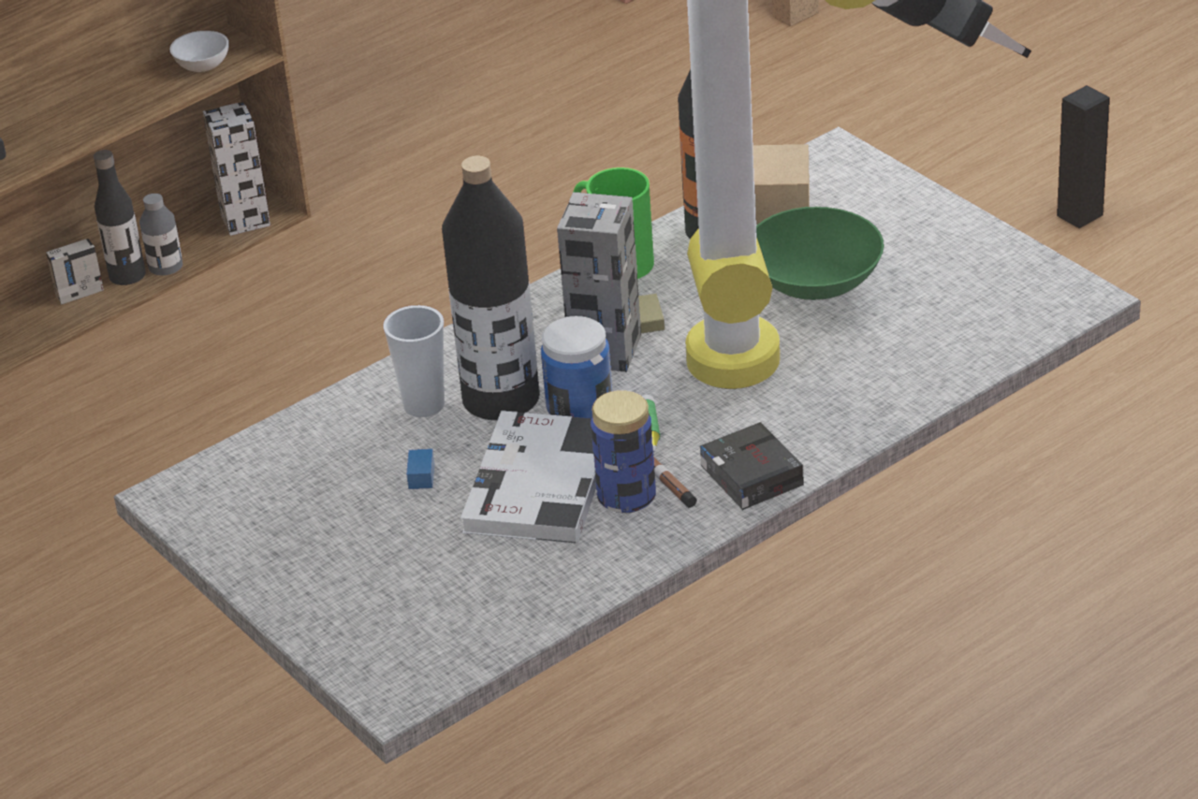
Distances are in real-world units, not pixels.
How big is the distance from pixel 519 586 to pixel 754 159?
0.741 meters

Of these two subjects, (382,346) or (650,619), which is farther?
(382,346)

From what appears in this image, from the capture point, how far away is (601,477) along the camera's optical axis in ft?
9.694

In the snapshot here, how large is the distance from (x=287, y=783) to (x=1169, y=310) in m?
1.582

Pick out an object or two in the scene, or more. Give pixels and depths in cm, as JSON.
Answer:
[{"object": "jar", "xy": [623, 452], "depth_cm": 291.9}, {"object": "block", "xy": [420, 469], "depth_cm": 302.4}]

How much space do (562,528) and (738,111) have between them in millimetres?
472

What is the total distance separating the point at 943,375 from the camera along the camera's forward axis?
3130 mm

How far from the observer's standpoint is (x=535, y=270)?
4509mm

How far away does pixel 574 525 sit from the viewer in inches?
115.53

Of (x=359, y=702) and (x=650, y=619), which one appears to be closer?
(x=359, y=702)

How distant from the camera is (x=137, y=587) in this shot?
396.3 centimetres

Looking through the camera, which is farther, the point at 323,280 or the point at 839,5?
the point at 323,280

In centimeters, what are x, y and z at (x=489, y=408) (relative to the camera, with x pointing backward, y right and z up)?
(-310.8, -12.0, -1.0)

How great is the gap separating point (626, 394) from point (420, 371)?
0.269m

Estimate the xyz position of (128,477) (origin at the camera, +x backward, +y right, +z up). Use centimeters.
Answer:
(-415.9, -69.5, -11.6)

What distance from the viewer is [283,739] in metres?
3.704

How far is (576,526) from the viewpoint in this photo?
293.3 centimetres

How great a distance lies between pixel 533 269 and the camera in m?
4.512
